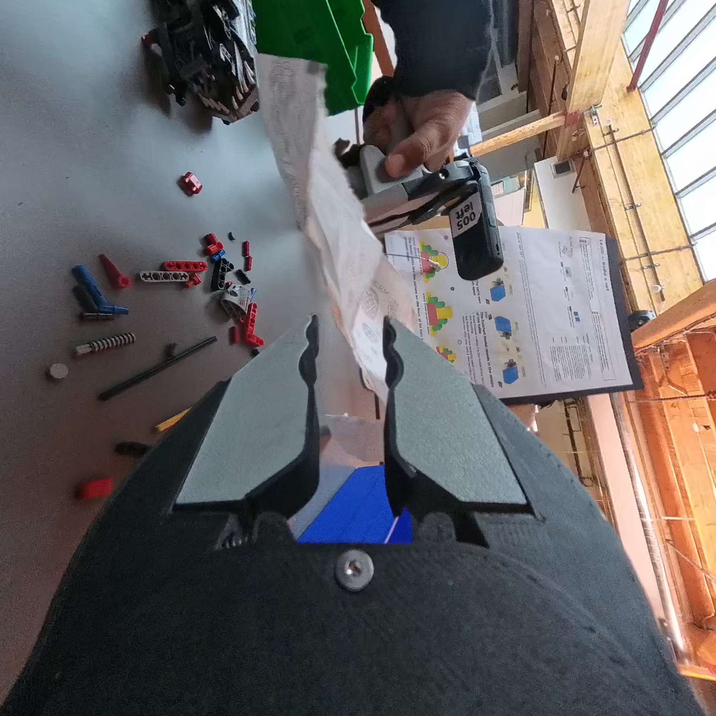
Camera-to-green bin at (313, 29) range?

35.8 centimeters

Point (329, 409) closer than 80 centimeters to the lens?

yep

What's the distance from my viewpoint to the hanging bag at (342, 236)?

15.0 centimeters

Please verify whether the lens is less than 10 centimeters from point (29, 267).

nope

